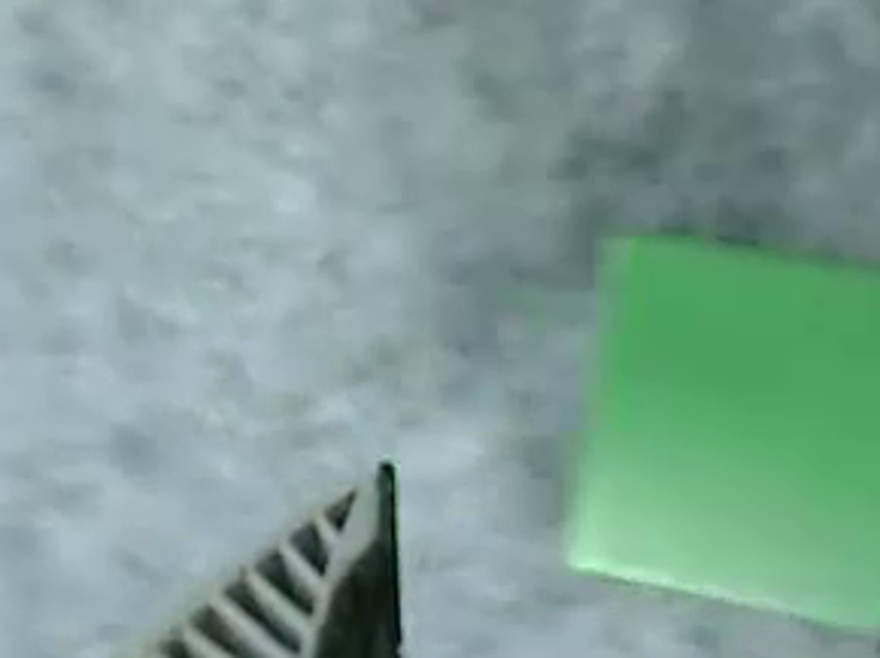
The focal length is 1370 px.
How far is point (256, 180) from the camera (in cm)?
14.4
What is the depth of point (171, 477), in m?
0.154
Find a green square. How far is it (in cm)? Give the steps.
Location: (772, 407)
Edges: (742, 601), (797, 262)
Apparent span = sqrt((797 - 742)^2 + (601 - 262)^2) = 343 px
Real span ≈ 3.4 cm
Distance from the camera = focal length * real span / apparent span = 1370 * 3.4 / 343 = 13.6 cm
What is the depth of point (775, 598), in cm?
13.5
